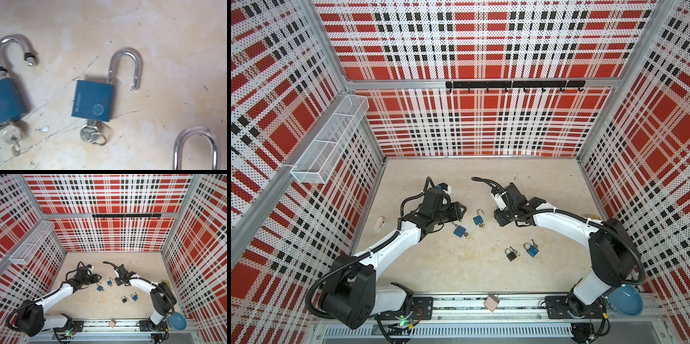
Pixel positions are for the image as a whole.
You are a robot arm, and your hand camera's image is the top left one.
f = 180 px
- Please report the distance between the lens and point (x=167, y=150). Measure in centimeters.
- about 16.4 centimeters
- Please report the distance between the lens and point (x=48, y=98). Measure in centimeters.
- about 20.7 centimeters
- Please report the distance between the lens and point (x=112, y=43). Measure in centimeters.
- about 19.8 centimeters
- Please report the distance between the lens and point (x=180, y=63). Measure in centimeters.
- about 17.5 centimeters
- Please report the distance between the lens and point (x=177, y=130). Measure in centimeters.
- about 16.5 centimeters
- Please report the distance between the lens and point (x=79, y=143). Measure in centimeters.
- about 19.0 centimeters
